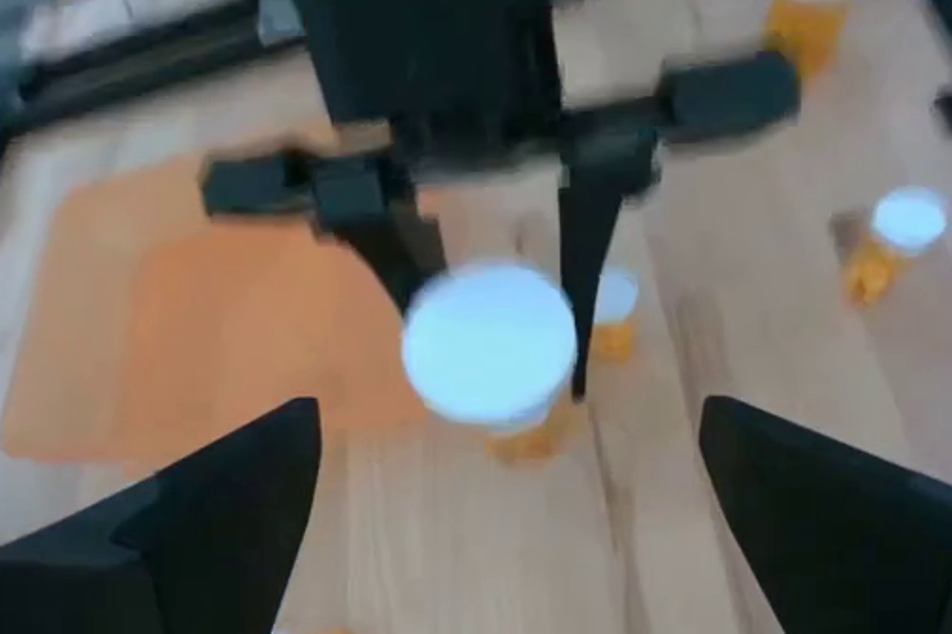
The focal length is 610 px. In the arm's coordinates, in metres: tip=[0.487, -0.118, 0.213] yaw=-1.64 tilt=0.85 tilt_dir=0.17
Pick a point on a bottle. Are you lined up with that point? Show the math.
Bottle: pixel (807, 12)
Spot straight below the gripper: (595, 553)
Offset right in the picture ≈ 0.143 m
Offset up in the picture ≈ 0.263 m
Picture right, in the arm's axes = (cos(yaw), sin(yaw)) = (cos(-1.64), sin(-1.64)) = (-0.069, -0.998)
Picture up, in the arm's axes = (-sin(yaw), cos(yaw)) = (0.998, -0.069)
Move = offset right × picture right + offset up × picture up = 0.143 × (-0.069, -0.998) + 0.263 × (0.998, -0.069) = (0.253, -0.161) m
Target = tip + move = (0.487, -0.118) + (0.253, -0.161) = (0.740, -0.279) m
Length of the move = √(0.253² + (-0.161)²) = 0.300 m
Lined up (within 0.02 m)? 0.300 ≥ 0.02, so no
